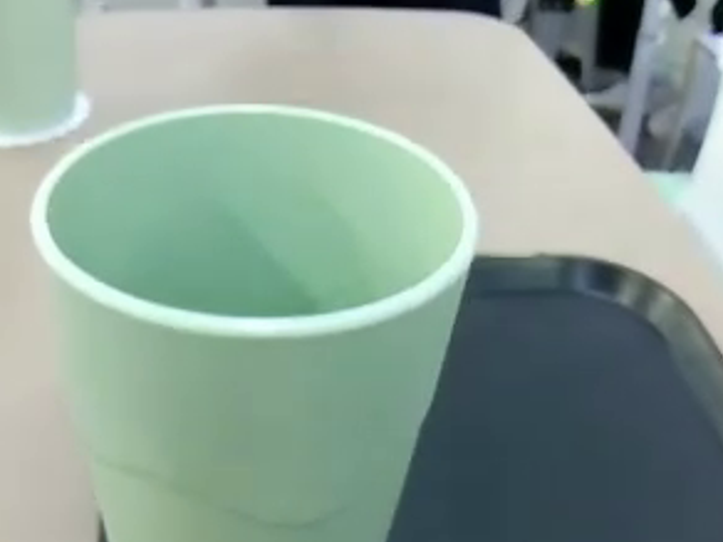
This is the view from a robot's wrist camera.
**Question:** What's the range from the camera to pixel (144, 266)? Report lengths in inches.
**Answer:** Estimated at 8.3 inches.

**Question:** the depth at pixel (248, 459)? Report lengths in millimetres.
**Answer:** Approximately 156 millimetres.

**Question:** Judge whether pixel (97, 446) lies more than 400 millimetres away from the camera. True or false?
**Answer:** False.

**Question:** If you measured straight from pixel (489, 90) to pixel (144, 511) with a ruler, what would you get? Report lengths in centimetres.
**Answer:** Looks like 52.4 centimetres.

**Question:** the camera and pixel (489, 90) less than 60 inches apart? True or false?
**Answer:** True.

